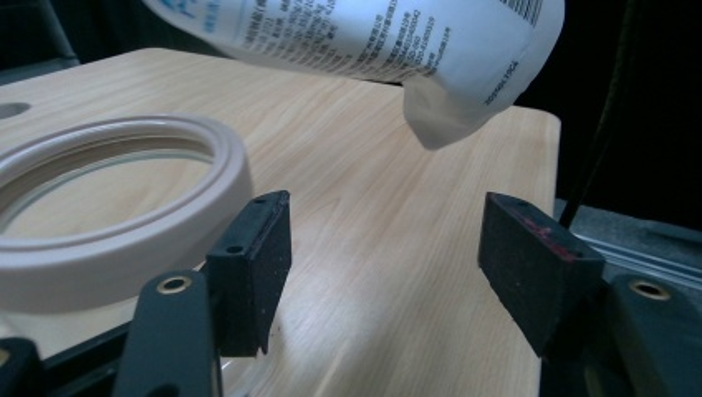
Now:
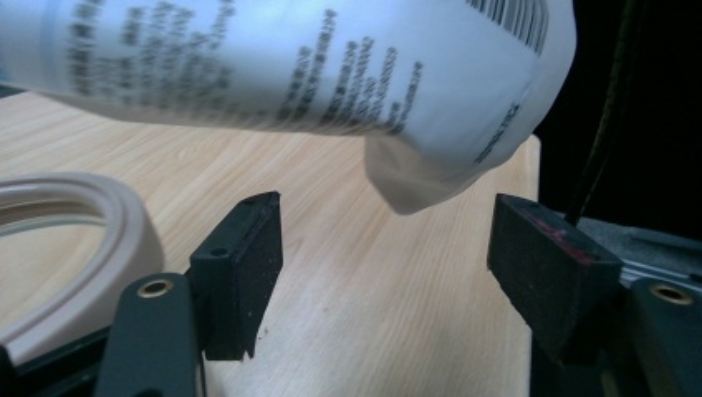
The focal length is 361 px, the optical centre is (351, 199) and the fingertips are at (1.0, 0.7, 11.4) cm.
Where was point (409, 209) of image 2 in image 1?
[435, 145]
